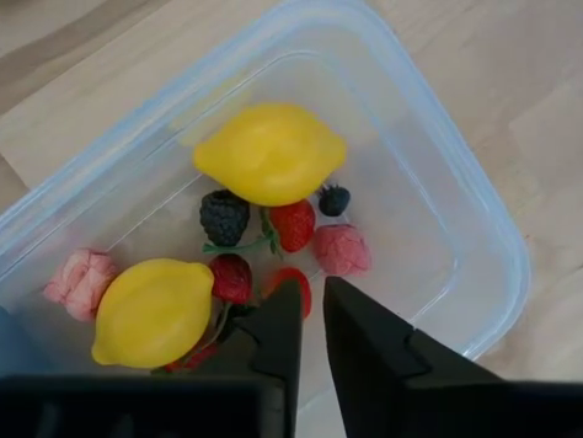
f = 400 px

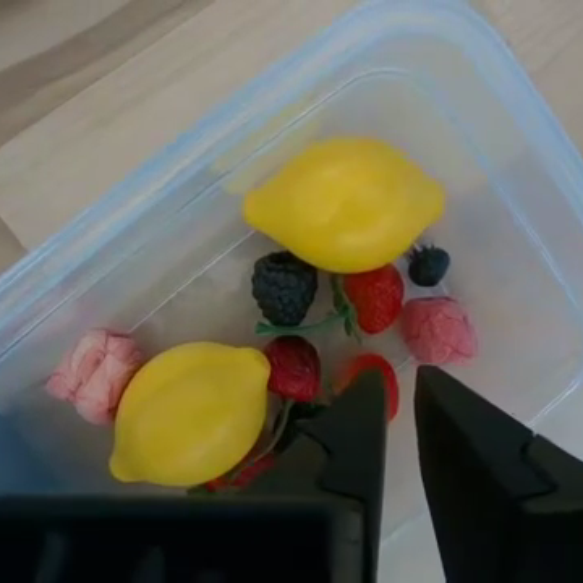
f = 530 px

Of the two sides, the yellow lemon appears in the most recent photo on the left.
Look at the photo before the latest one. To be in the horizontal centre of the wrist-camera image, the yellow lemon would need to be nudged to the right.
